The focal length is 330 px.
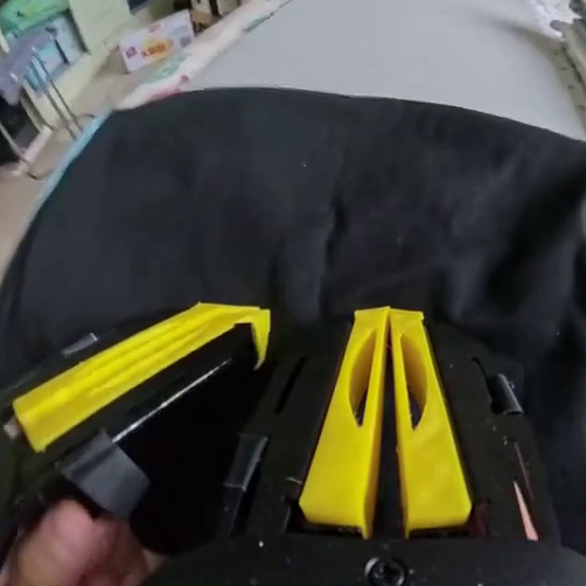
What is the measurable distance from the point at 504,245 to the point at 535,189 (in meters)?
0.068

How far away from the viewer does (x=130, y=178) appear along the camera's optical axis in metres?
0.284

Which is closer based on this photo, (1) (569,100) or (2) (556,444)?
(2) (556,444)

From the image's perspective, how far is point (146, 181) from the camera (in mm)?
271

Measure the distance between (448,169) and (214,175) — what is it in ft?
0.586

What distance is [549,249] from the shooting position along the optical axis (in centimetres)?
17.8

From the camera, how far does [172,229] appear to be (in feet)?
0.766

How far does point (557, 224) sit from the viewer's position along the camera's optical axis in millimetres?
183

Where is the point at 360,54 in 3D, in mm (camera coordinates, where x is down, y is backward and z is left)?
(-335, -392, -70)

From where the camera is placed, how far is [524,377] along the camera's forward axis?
15.5 centimetres

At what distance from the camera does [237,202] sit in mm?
232

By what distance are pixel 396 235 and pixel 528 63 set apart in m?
0.472

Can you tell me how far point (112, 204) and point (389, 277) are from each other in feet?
0.798

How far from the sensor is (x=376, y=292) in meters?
0.194

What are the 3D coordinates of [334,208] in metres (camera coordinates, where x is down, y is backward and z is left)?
(-0.059, -0.226, -0.027)

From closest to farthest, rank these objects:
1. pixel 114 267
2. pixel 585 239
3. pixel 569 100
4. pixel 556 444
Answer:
pixel 556 444
pixel 585 239
pixel 114 267
pixel 569 100

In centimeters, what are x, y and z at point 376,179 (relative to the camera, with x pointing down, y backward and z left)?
(-8.4, -22.8, -5.7)

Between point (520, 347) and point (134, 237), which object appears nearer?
point (520, 347)

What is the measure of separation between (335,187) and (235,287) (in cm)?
10.1

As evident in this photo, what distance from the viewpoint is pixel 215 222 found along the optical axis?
0.228 metres

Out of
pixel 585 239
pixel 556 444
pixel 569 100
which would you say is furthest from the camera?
pixel 569 100

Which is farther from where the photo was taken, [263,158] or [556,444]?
[263,158]

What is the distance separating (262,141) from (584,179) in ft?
0.901
